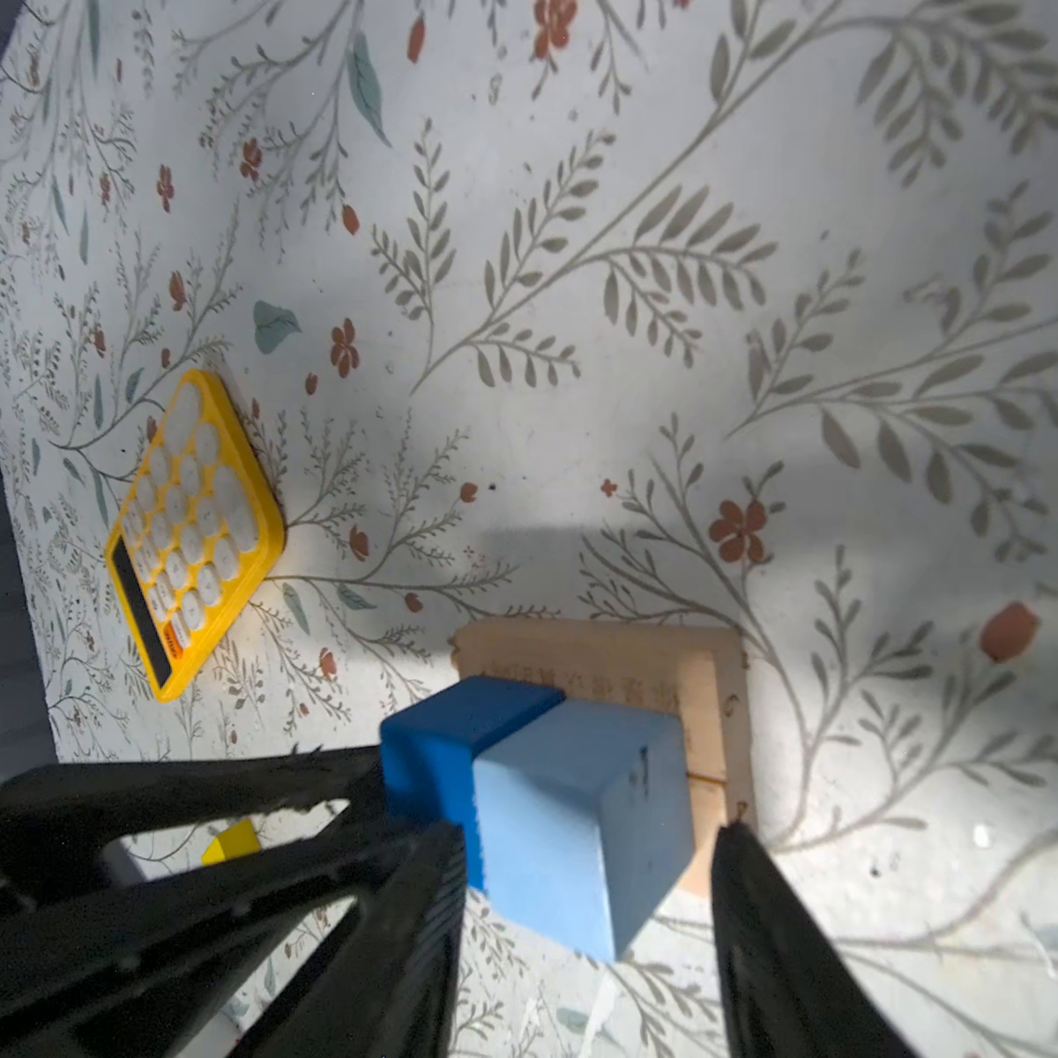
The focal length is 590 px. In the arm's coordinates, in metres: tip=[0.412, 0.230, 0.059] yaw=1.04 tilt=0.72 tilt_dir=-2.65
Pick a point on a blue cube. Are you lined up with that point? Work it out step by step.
Blue cube: at (446, 729)
Where the gripper would land if it went straight down: (599, 839)
Offset right in the image ≈ -0.041 m
Offset up in the image ≈ 0.006 m
Image right, in the arm's axes = (cos(yaw), sin(yaw)) = (cos(1.04), sin(1.04)) = (0.506, 0.862)
Image up, in the arm's axes = (-sin(yaw), cos(yaw)) = (-0.862, 0.506)
Move = offset right · image right + offset up · image up = -0.041 · (0.506, 0.862) + 0.006 · (-0.862, 0.506) = (-0.026, -0.032) m
Goal = tip + move = (0.412, 0.230) + (-0.026, -0.032) = (0.386, 0.198) m
Distance to move = √((-0.026)² + (-0.032)²) = 0.041 m
Lined up (within 0.02 m)? 0.041 ≥ 0.02, so no
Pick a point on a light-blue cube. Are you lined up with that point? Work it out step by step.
Light-blue cube: at (581, 787)
Where the gripper would land if it went straight down: (599, 839)
Offset right in the image ≈ -0.004 m
Offset up in the image ≈ 0.007 m
Image right, in the arm's axes = (cos(yaw), sin(yaw)) = (cos(1.04), sin(1.04)) = (0.506, 0.862)
Image up, in the arm's axes = (-sin(yaw), cos(yaw)) = (-0.862, 0.506)
Move = offset right · image right + offset up · image up = -0.004 · (0.506, 0.862) + 0.007 · (-0.862, 0.506) = (-0.008, 0.000) m
Goal = tip + move = (0.412, 0.230) + (-0.008, 0.000) = (0.404, 0.230) m
Distance to move = √((-0.008)² + 0.000²) = 0.008 m
Lined up (within 0.02 m)? 0.008 < 0.02, so yes
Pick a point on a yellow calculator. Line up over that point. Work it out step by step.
Yellow calculator: at (199, 526)
Where the gripper would land if it went straight down: (599, 839)
Offset right in the image ≈ -0.222 m
Offset up in the image ≈ 0.029 m
Image right, in the arm's axes = (cos(yaw), sin(yaw)) = (cos(1.04), sin(1.04)) = (0.506, 0.862)
Image up, in the arm's axes = (-sin(yaw), cos(yaw)) = (-0.862, 0.506)
Move = offset right · image right + offset up · image up = -0.222 · (0.506, 0.862) + 0.029 · (-0.862, 0.506) = (-0.137, -0.177) m
Goal = tip + move = (0.412, 0.230) + (-0.137, -0.177) = (0.275, 0.053) m
Distance to move = √((-0.137)² + (-0.177)²) = 0.224 m
Already lined up (within 0.02 m)? 0.224 ≥ 0.02, so no
